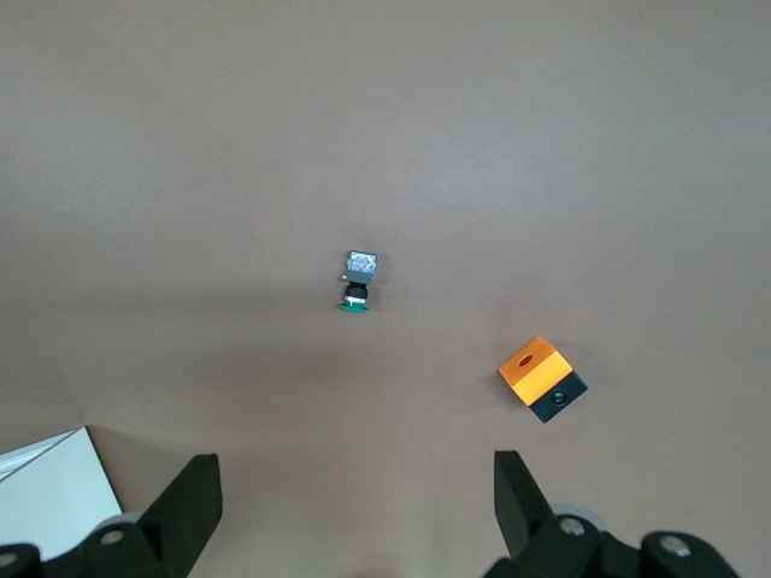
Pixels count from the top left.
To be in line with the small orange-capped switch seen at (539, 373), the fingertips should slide 7.8 inches right.
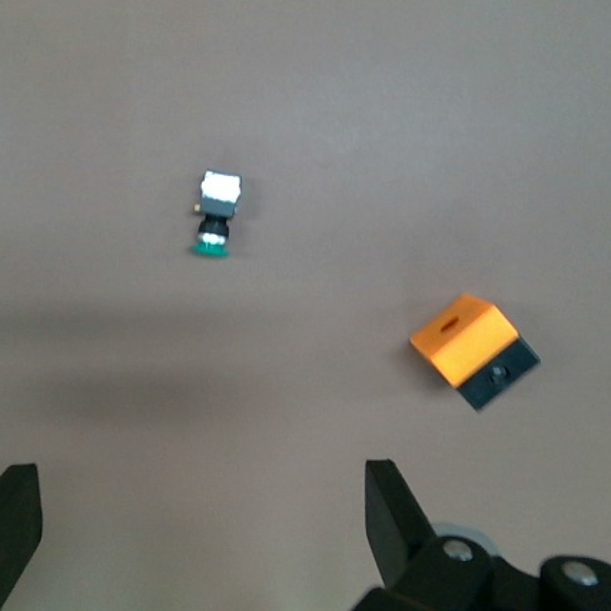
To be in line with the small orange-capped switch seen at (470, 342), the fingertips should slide 8.3 inches right.
